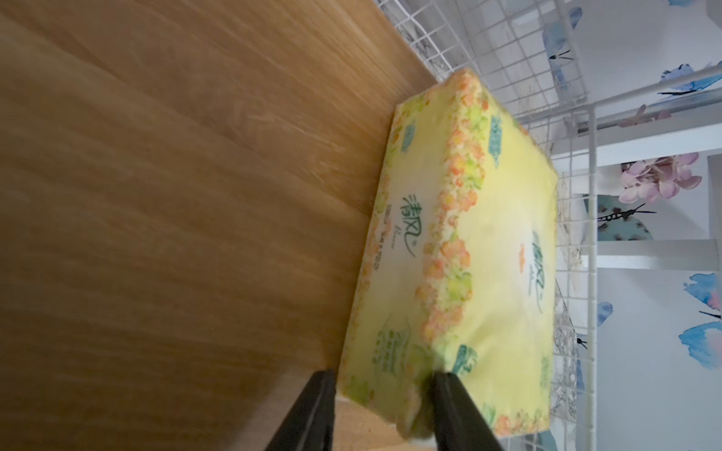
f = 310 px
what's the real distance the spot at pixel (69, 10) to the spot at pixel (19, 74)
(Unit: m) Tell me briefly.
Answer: About 0.017 meters, straight-line.
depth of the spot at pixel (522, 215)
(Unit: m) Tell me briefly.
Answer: Roughly 0.131 meters.
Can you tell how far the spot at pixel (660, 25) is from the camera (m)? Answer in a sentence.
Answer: The camera is 0.354 meters from the spot at pixel (660, 25).
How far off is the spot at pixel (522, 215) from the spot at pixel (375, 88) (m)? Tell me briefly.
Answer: ~0.086 meters
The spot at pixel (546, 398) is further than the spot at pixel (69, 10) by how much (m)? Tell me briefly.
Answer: Estimated 0.064 meters.
